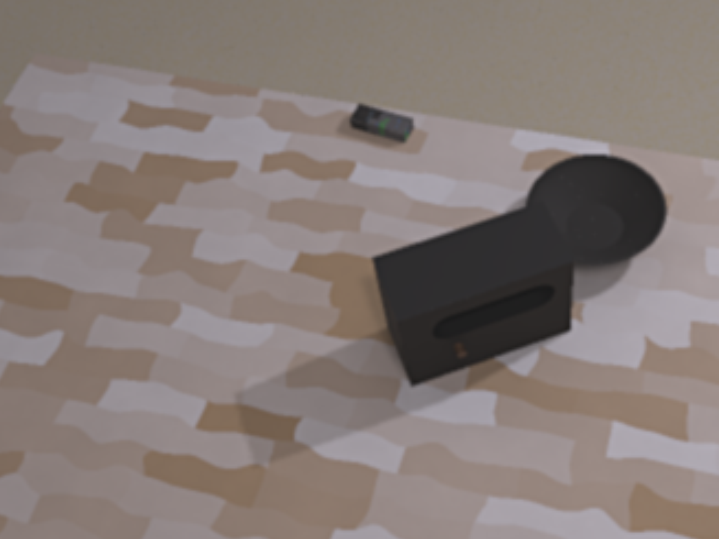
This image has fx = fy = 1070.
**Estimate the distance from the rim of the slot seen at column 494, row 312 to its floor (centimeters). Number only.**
1.9

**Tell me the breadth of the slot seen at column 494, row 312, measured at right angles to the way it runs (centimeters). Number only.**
3.9

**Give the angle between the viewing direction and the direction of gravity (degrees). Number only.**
36

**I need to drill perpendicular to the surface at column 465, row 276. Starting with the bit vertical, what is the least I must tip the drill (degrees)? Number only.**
0

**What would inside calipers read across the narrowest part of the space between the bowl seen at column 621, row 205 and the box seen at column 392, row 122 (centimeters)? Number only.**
18.2

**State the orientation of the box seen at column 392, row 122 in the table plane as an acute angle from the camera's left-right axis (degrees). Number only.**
26

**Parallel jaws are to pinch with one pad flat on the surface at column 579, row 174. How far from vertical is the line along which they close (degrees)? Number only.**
41

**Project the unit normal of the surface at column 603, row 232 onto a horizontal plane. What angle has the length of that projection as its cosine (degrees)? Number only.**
89

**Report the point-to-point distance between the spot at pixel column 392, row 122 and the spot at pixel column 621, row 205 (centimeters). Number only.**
29.5

